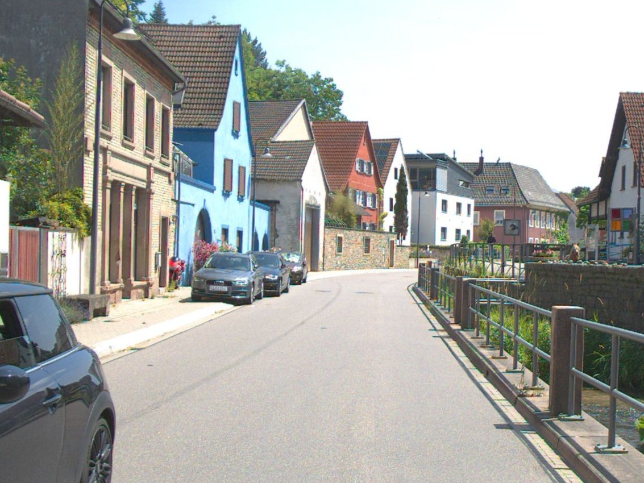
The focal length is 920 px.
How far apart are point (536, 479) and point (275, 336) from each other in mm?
11987

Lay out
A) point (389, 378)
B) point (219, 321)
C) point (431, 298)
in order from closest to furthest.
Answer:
point (389, 378) → point (219, 321) → point (431, 298)

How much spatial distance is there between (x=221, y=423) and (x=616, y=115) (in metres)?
45.5

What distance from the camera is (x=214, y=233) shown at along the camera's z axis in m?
41.4

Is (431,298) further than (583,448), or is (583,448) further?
(431,298)

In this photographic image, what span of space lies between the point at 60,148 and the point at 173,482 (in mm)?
16585

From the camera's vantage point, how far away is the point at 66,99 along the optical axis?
2218cm

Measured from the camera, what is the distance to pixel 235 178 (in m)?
46.1

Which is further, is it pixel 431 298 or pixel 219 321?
pixel 431 298

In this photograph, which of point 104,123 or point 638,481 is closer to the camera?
point 638,481

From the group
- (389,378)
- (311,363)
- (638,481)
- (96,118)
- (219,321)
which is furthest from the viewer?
(96,118)

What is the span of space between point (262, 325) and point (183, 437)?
520 inches

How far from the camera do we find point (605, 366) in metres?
17.2

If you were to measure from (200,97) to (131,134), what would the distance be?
53.5 ft

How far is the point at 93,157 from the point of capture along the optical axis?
23154 millimetres

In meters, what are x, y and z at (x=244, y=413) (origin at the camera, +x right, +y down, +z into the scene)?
(-0.82, 1.74, 9.82)

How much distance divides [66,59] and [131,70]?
4088 millimetres

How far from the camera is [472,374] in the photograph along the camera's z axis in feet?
45.3

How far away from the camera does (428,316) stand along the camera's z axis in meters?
26.0

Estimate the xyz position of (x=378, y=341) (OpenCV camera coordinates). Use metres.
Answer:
(1.12, 1.91, 18.24)

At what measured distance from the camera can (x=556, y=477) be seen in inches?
273

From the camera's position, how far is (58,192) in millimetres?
22467

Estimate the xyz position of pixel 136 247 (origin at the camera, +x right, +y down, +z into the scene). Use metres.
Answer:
(-5.61, 0.18, 28.74)
